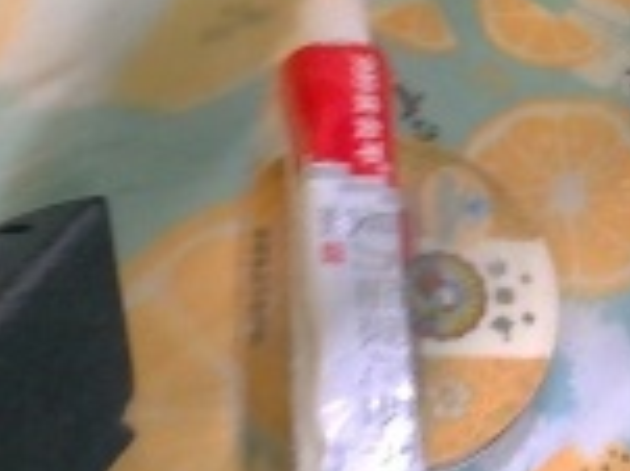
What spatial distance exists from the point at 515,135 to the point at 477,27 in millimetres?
32

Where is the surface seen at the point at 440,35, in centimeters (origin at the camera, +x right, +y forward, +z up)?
(3.1, 22.8, 4.9)

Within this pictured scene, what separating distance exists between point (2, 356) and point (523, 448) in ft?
0.429

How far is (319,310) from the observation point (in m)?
0.152

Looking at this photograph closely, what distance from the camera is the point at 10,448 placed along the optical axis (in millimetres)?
79

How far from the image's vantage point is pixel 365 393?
0.477 feet

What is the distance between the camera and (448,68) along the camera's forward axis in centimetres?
22.4

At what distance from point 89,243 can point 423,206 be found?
99 mm

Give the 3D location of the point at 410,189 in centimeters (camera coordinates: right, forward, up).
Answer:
(2.0, 18.4, 0.9)

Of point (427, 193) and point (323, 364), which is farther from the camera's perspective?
point (427, 193)

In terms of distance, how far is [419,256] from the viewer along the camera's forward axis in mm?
178

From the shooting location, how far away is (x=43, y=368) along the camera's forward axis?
85mm

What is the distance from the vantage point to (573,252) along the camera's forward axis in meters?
0.204

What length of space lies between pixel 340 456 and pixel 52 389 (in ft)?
0.213

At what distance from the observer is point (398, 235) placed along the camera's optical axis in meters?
0.159

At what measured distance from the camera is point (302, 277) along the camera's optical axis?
15.5 centimetres

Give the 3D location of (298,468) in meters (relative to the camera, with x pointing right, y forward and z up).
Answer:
(-0.003, 0.142, -0.037)

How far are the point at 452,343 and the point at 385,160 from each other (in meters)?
0.037

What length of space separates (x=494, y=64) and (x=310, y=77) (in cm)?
7.4
